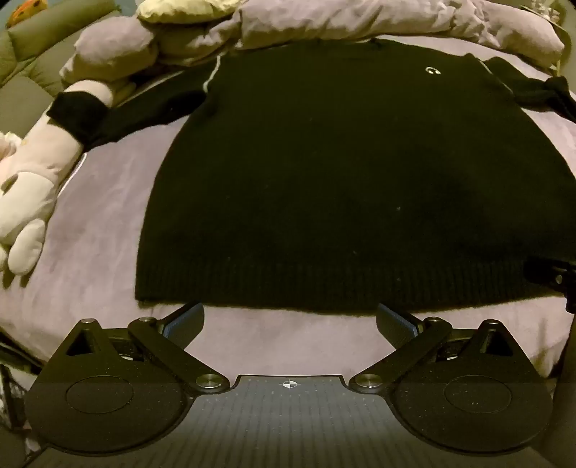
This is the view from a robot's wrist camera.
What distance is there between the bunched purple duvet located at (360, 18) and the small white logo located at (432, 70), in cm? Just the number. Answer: 28.2
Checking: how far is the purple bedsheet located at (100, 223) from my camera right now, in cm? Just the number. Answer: 30.8
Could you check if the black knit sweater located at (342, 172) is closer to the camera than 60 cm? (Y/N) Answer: Y.
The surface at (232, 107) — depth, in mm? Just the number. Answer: 378
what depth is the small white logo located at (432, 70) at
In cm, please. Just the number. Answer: 39.6
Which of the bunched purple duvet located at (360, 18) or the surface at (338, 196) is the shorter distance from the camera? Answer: surface at (338, 196)
